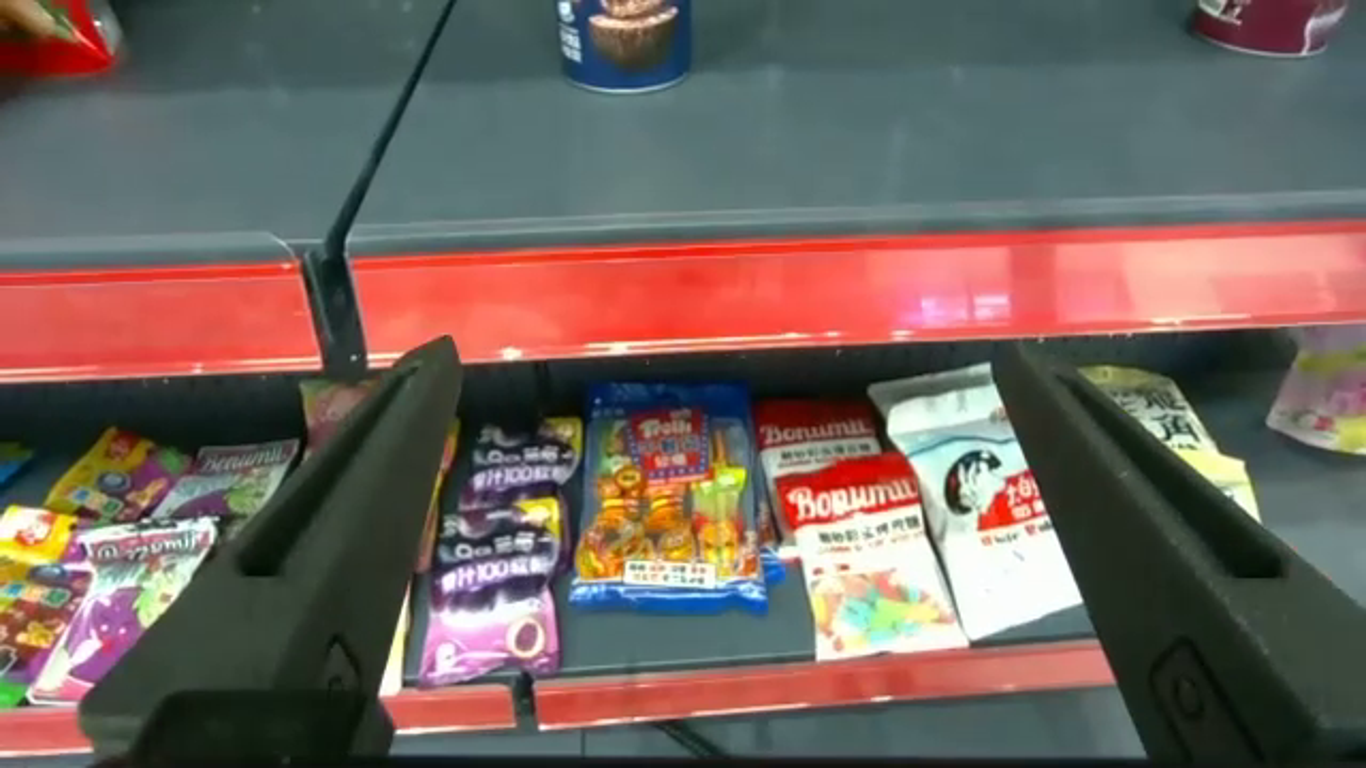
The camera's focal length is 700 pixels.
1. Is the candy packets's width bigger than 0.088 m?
yep
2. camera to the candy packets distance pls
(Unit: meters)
The camera is 0.609 m from the candy packets.
